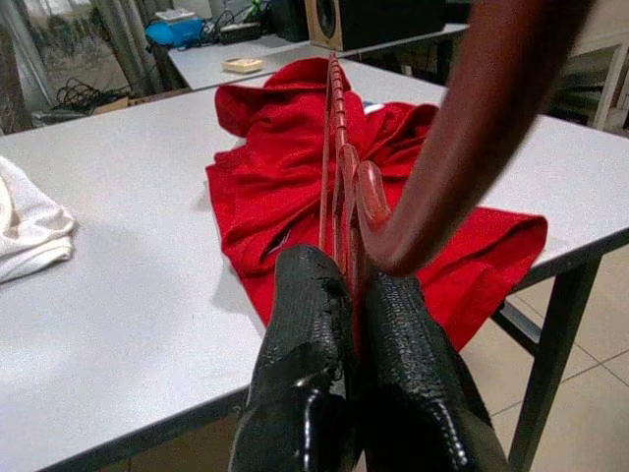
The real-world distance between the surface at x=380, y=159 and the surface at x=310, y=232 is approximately 0.109 m.
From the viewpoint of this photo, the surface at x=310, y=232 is 0.282 m away.
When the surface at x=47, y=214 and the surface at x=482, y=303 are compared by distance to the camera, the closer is the surface at x=482, y=303.
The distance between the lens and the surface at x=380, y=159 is 0.347 m.
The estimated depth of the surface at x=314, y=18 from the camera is 0.989 m.
